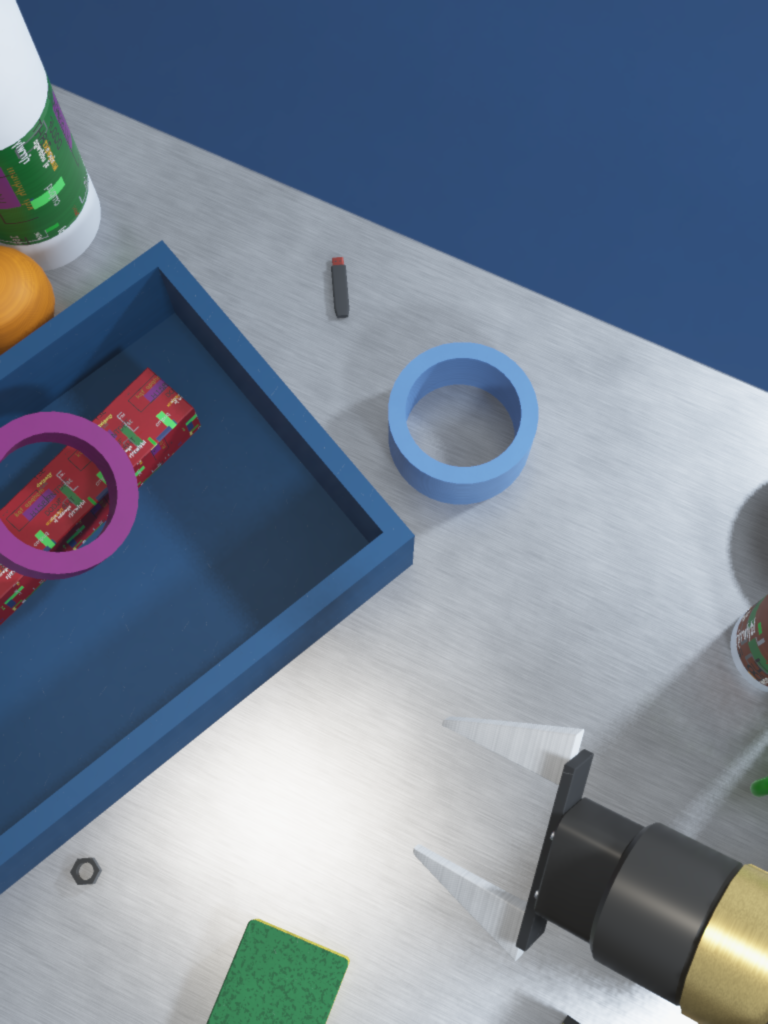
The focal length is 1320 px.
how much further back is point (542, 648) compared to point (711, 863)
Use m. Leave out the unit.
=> 0.275
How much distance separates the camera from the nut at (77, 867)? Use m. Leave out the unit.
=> 0.826
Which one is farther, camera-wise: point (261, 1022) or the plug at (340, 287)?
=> plug at (340, 287)
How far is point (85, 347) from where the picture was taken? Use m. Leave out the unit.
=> 0.885
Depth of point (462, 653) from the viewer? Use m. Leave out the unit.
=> 0.869
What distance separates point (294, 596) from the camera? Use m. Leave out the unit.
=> 0.877
